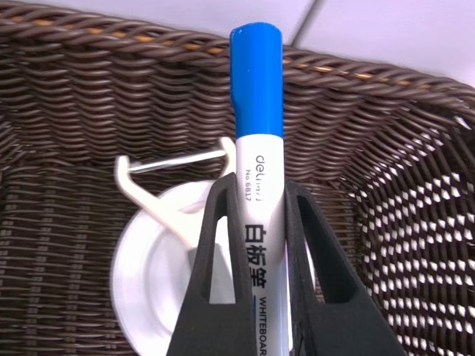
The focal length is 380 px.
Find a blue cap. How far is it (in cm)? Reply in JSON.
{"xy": [256, 83], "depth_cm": 14.7}
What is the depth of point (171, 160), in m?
0.223
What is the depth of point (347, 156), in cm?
24.4
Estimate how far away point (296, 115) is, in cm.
20.5
